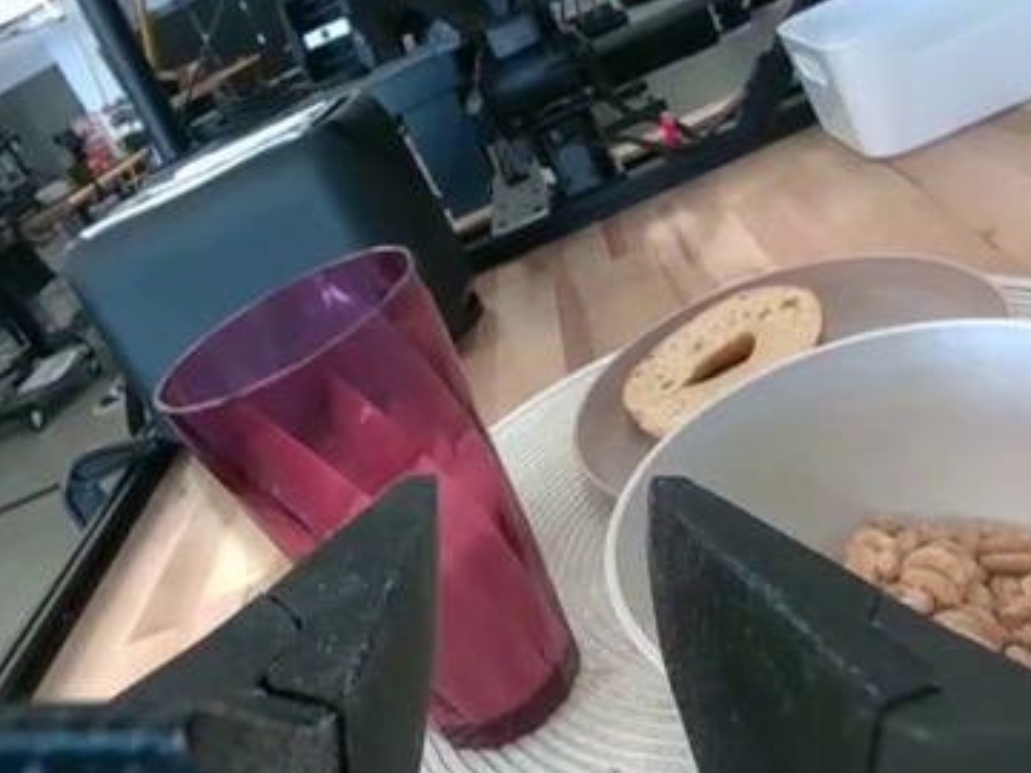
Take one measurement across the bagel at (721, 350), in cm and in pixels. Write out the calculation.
Real span ≈ 10.0 cm
Endpoints: (625, 407), (815, 295)
Apparent span = √((815 - 625)² + (407 - 295)²) = 221 px
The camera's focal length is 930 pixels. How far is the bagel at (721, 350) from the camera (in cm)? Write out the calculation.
Depth = focal length · real span / apparent span = 930 · 10.0 / 221 = 42.1 cm
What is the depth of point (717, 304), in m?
0.476
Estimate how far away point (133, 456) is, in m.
0.685
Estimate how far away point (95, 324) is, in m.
0.636
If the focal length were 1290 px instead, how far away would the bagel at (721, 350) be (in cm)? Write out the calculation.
Depth = focal length · real span / apparent span = 1290 · 10.0 / 221 = 58.4 cm
